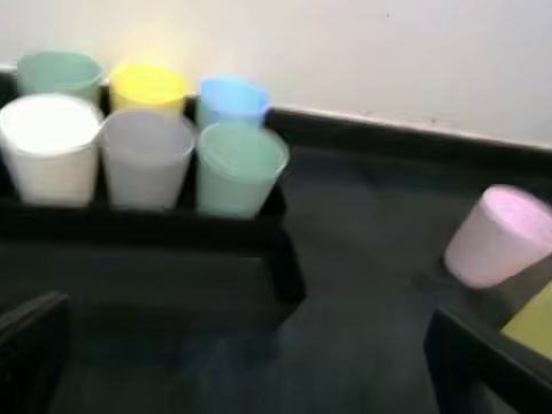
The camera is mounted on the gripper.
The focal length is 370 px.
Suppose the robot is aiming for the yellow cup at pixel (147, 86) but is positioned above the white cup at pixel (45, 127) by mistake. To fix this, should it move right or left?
right
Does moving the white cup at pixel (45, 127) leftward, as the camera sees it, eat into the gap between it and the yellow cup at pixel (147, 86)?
no
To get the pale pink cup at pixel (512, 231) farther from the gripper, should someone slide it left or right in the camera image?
right
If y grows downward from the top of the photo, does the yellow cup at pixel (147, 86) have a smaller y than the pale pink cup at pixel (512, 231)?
yes
